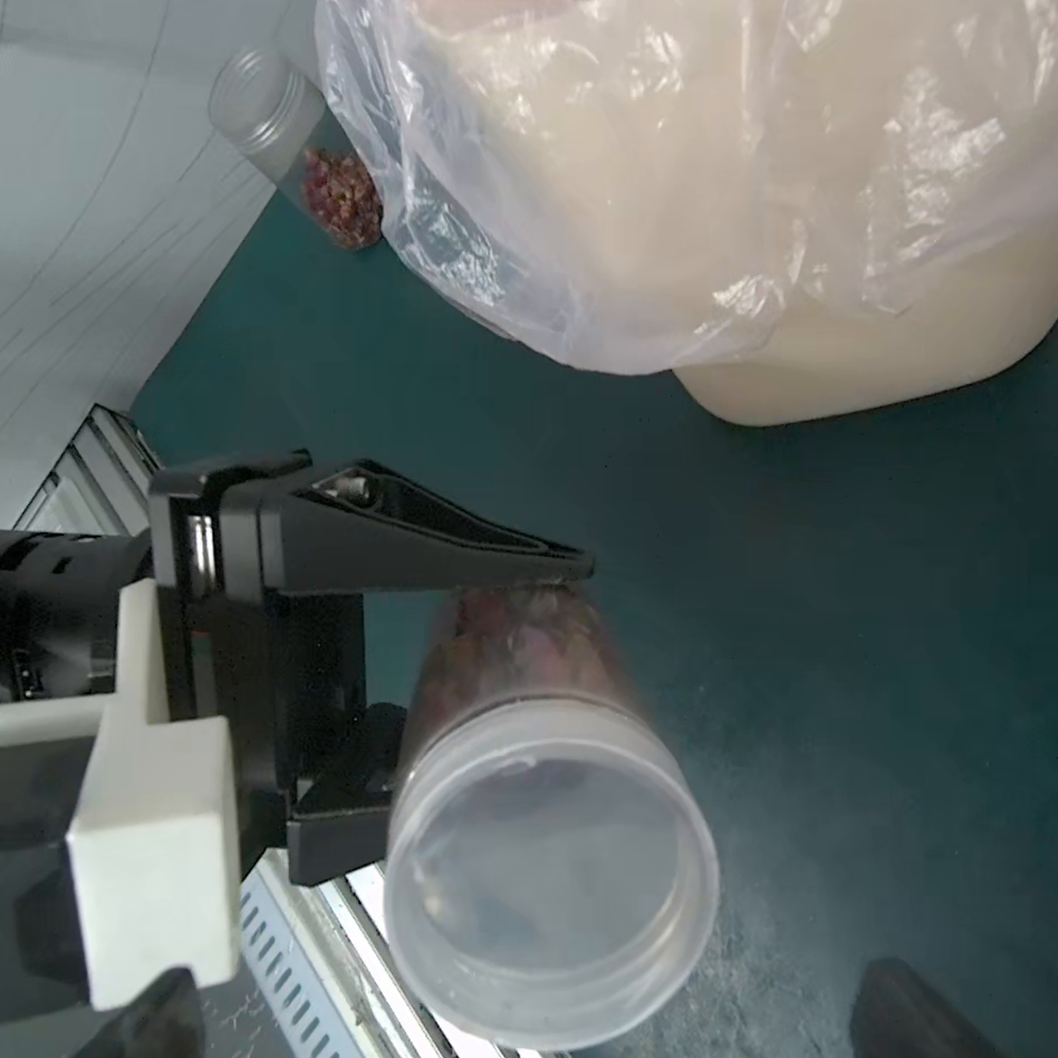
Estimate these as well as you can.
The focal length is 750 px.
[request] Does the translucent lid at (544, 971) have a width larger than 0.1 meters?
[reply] No
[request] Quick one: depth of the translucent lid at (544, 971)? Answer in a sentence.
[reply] The distance from the camera to the translucent lid at (544, 971) is 0.132 meters.
